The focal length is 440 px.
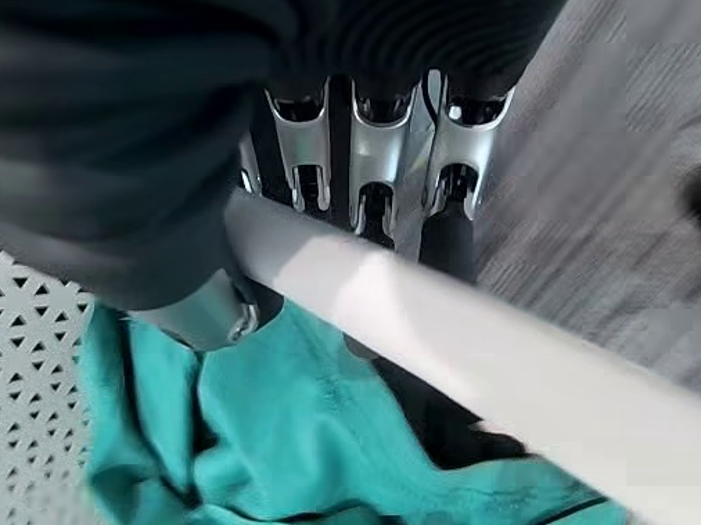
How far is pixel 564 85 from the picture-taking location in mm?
568

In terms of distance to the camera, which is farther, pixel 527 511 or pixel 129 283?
pixel 527 511

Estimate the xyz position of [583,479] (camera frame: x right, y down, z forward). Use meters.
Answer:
(0.036, 0.034, 0.066)

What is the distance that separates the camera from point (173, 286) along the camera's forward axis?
0.070 metres

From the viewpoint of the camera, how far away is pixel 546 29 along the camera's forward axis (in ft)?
0.250

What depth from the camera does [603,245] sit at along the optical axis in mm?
555

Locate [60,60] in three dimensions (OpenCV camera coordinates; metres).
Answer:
(-0.025, -0.018, 0.040)

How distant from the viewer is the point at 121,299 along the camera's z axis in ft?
0.221

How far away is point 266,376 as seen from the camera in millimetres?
149

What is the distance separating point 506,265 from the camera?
0.601 m

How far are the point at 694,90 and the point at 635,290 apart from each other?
0.747ft

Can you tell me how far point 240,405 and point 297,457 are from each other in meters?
0.027

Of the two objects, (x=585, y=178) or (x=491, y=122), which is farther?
(x=585, y=178)

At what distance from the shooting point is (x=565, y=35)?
22.27 inches

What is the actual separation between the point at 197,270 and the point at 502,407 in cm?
5.5

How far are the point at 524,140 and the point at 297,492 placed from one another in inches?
21.89

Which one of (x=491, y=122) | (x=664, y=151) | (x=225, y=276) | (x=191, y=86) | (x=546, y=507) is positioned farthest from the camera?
(x=664, y=151)

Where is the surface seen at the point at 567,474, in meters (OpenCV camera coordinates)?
(0.072, 0.070, 0.140)

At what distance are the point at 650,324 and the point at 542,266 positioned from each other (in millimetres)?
141

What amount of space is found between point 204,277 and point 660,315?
24.05 inches

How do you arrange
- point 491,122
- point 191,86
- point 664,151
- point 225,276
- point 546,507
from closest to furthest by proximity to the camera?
point 191,86 < point 225,276 < point 491,122 < point 546,507 < point 664,151

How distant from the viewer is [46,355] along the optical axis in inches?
6.26

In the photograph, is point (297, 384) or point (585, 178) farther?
point (585, 178)
